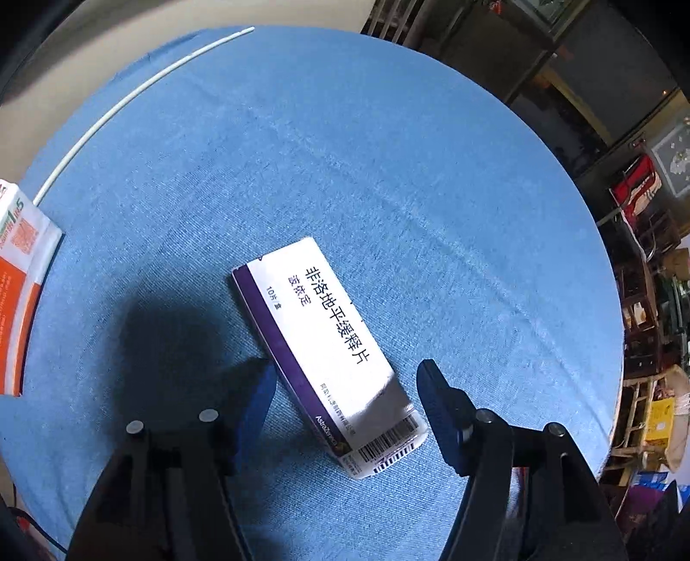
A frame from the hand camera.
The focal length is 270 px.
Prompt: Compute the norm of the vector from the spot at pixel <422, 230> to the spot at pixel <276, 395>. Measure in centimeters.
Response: The distance is about 12.9 cm.

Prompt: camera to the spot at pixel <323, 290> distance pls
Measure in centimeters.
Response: The camera is 12.2 cm from the spot at pixel <323, 290>.

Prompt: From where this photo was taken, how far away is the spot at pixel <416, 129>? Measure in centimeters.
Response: The camera is 19.9 cm from the spot at pixel <416, 129>.

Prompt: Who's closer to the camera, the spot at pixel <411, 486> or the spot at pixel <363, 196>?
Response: The spot at pixel <411, 486> is in front.

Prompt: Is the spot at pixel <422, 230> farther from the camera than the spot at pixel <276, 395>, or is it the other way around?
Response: It's the spot at pixel <422, 230>.

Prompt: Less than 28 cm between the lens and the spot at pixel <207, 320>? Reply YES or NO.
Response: YES

